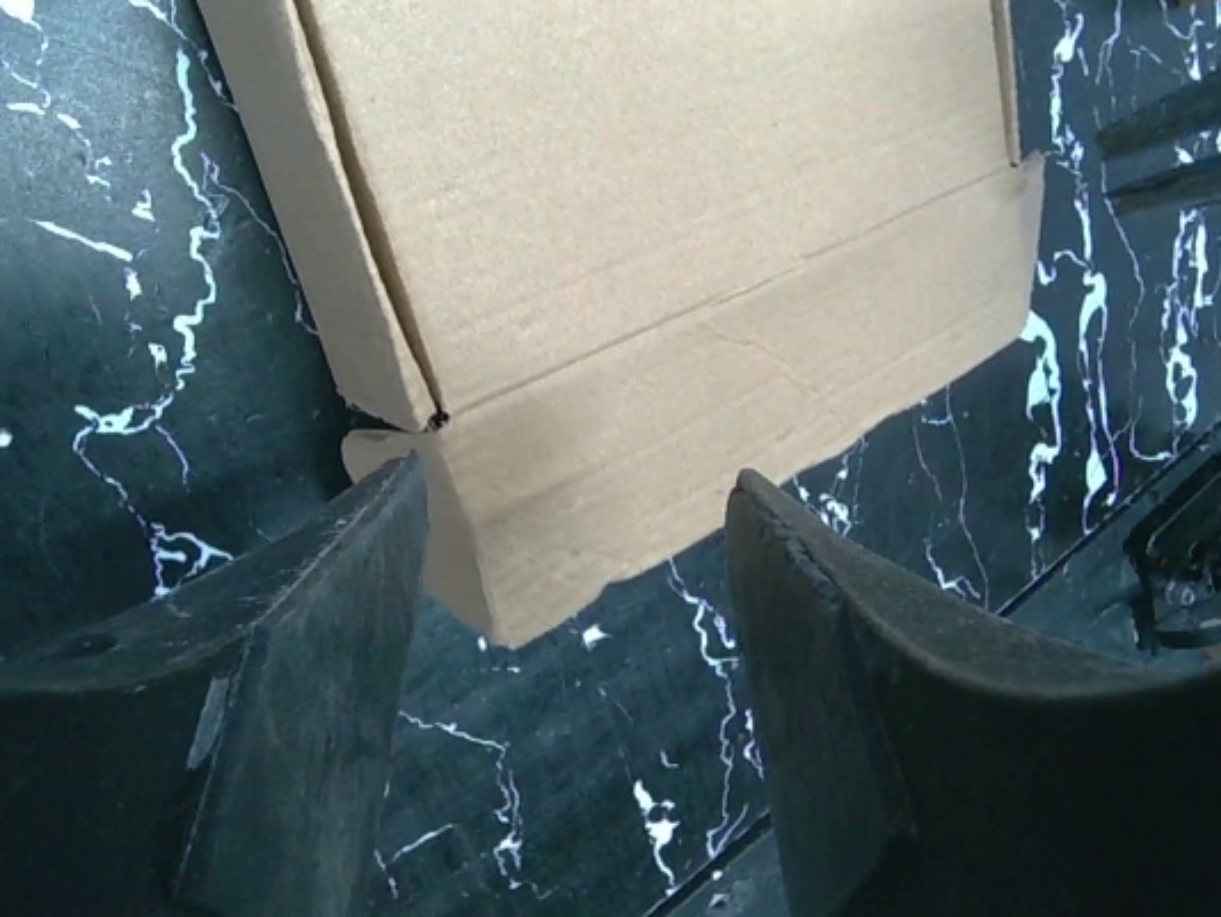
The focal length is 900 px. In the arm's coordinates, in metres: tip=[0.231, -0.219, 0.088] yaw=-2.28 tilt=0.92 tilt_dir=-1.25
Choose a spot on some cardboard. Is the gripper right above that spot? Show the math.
Cardboard: at (632, 133)
Spot straight below the gripper: (502, 461)
Gap right in the image ~ 0.027 m
Gap up in the image ~ 0.062 m
Image right, in the arm's axes = (cos(yaw), sin(yaw)) = (cos(-2.28), sin(-2.28)) = (-0.651, -0.759)
Image up, in the arm's axes = (-sin(yaw), cos(yaw)) = (0.759, -0.651)
Move = gap right * image right + gap up * image up = 0.027 * (-0.651, -0.759) + 0.062 * (0.759, -0.651) = (0.029, -0.061) m
Goal = tip + move = (0.231, -0.219) + (0.029, -0.061) = (0.260, -0.280) m
Distance to move = sqrt(0.029**2 + (-0.061)**2) = 0.068 m
Lined up (within 0.02 m)? 0.068 >= 0.02, so no
